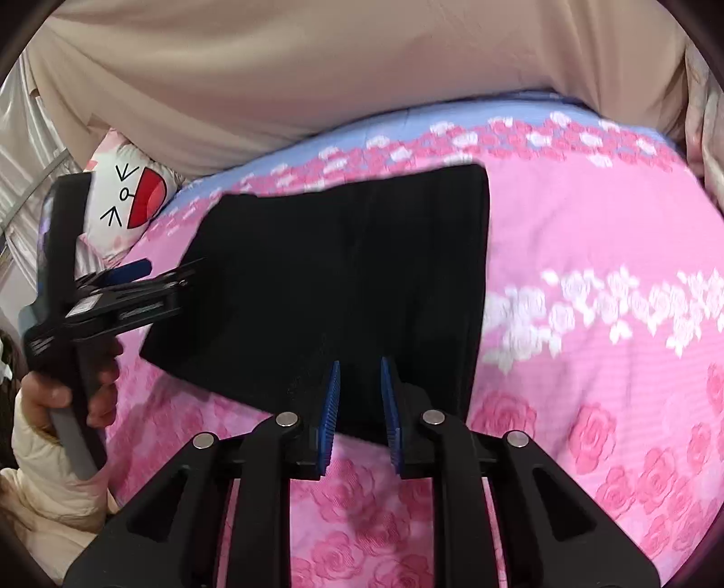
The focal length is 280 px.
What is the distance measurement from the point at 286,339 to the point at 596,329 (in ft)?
0.69

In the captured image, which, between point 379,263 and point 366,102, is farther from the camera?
point 366,102

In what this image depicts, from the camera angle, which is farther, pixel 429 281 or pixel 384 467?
pixel 429 281

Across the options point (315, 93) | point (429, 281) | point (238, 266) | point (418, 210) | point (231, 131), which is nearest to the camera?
point (429, 281)

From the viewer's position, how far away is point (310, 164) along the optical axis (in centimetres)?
40.1

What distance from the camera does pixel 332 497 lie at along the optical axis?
0.12 metres

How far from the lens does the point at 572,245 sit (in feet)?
0.53

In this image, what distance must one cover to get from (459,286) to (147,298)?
224 mm

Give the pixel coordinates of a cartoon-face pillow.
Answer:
(125, 199)

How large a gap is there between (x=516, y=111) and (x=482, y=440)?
407 millimetres

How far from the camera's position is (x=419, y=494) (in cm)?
11.3

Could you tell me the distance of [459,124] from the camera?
30.8cm

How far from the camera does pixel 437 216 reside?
0.20 metres

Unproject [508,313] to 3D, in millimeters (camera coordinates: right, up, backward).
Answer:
(92, -11, -157)

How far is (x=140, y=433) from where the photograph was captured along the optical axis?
196 millimetres

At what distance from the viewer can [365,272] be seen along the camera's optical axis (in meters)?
0.20

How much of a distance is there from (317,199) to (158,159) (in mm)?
706

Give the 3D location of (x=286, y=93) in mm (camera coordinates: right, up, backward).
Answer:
(-114, 307, -333)
